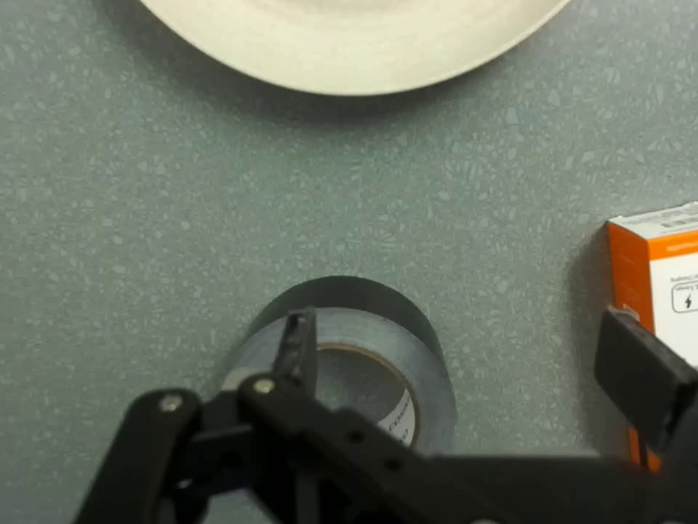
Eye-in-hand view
- Are the camera and pixel (331, 415) more than 4.3 cm apart? True or false?
- True
- How far away does pixel (501, 323) sit from the point where this was shot (cm)? Use a full sentence.
- From the look of it, pixel (501, 323) is 29.5 cm from the camera.
- Give me the direct distance from pixel (289, 460) to pixel (331, 415). Answer in cm. Tell me briefly.
- From pixel (289, 460) to pixel (331, 415) it is 1.2 cm.
- does pixel (289, 460) exceed 7 cm in distance from the camera
True or false?
- True
- What is the Euclidean distance between pixel (555, 168) and pixel (500, 278) (cm)? Use a full sentence.
- A string stretched from pixel (555, 168) to pixel (500, 278) would measure 6.3 cm.
- Need depth of pixel (555, 168) from the camera. Answer in cm. Tell me briefly.
- Pixel (555, 168) appears at a camera distance of 27.2 cm.
- Say how far pixel (237, 438) is from pixel (272, 239). Answer in cm. Tell me briefly.
- The 3D distance between pixel (237, 438) and pixel (272, 239) comes to 18.7 cm.
- Could you estimate how far pixel (272, 239) is from the camera (cm)? Tell me briefly.
- The z-distance from the camera to pixel (272, 239) is 29.1 cm.
